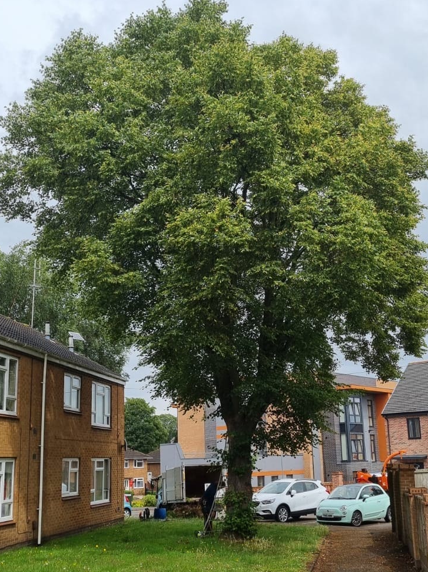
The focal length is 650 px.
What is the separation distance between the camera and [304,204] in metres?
14.9

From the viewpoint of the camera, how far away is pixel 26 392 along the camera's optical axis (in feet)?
63.5

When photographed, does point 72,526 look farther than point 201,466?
No

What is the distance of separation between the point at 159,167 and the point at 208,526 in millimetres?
10776

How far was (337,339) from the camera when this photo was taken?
19.4 m

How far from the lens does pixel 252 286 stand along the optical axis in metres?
16.3

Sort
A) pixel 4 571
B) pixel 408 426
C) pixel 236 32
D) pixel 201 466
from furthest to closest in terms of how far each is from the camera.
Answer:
pixel 408 426
pixel 201 466
pixel 236 32
pixel 4 571

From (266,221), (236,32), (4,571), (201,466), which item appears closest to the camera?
(4,571)

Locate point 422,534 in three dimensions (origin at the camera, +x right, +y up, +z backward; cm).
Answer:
(412, -488, -1247)

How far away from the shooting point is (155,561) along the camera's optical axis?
13.9 metres

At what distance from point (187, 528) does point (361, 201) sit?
13227 mm

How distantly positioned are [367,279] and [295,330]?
292 cm

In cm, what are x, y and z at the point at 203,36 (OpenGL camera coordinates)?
(-30, 739, -1985)

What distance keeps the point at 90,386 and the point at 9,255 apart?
19.4 meters

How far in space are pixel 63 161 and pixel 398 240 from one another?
31.7ft

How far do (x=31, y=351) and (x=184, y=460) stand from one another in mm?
17692

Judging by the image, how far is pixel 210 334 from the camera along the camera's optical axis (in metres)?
15.7

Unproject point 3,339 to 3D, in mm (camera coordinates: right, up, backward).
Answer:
(-5640, -1443, -17770)

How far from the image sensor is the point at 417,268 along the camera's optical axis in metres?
18.7

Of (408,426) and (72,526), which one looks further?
(408,426)

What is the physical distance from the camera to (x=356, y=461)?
49950 mm

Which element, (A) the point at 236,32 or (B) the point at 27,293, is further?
(B) the point at 27,293

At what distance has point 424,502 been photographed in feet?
37.6
